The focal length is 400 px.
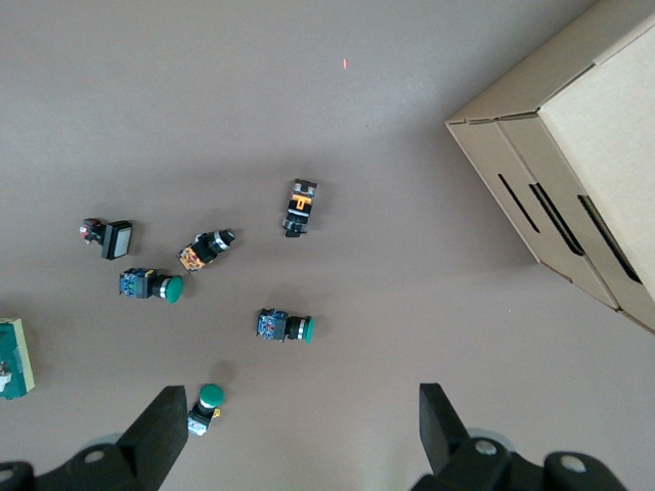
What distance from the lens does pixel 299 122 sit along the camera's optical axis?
0.510m

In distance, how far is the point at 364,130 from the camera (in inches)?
20.15

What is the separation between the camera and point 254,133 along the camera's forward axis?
0.515 metres

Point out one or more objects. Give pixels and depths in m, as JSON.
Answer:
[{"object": "cardboard box", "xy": [573, 152], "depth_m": 0.272}]

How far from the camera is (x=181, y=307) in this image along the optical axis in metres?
0.584

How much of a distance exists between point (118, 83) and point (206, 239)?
227 millimetres

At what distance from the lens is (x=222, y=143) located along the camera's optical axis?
519 millimetres

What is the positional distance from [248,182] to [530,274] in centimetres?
41.7

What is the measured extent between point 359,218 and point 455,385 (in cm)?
30.5

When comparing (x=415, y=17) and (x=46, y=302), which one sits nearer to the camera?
(x=415, y=17)

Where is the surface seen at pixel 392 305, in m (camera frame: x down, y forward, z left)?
(0.085, 0.578, -0.091)

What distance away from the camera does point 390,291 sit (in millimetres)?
572

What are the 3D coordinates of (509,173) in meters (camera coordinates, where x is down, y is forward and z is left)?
(-0.077, 0.411, -0.187)

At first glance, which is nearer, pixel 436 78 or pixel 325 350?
pixel 436 78

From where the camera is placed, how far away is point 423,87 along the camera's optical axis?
49.6cm

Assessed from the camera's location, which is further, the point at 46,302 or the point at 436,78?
the point at 46,302

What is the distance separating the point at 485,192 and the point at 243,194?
32.7cm

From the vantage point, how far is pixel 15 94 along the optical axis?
1.664 feet
